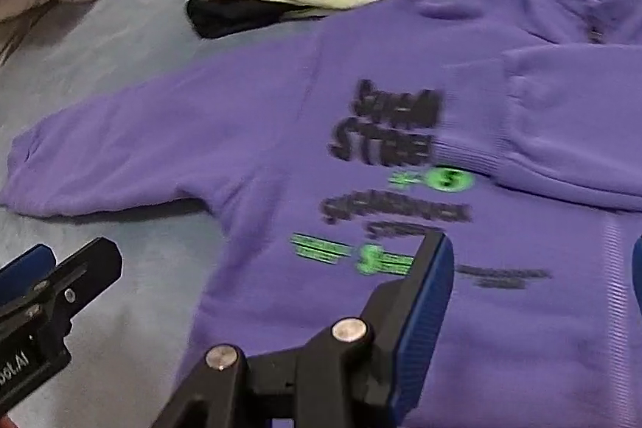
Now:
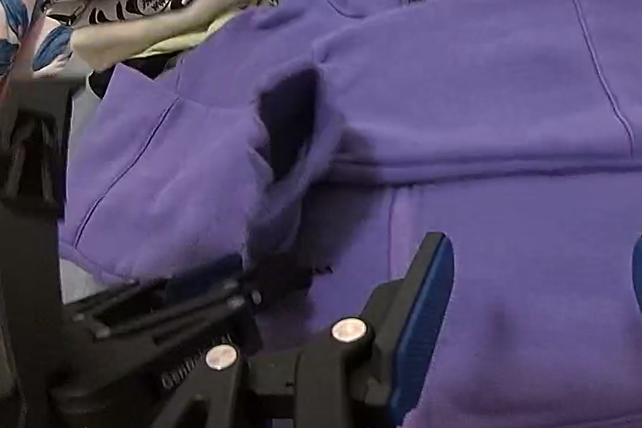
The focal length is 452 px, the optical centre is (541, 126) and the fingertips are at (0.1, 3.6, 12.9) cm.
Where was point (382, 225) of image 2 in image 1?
[593, 242]
